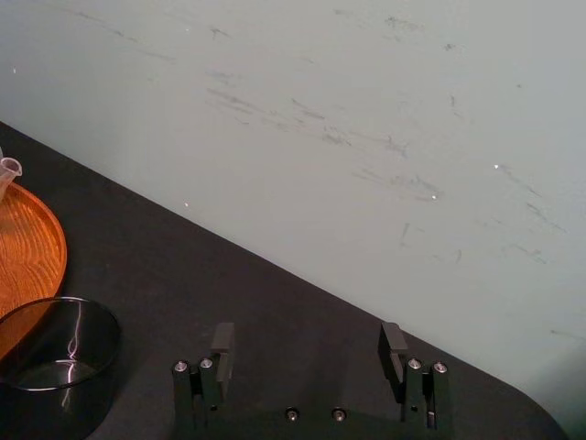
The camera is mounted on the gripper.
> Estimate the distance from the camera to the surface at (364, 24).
33.5 centimeters
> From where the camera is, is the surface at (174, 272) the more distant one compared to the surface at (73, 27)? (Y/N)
N
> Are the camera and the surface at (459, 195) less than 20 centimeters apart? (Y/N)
N
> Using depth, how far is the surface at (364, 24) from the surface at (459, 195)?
18.8 centimeters
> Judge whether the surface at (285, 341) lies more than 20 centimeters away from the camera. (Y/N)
Y
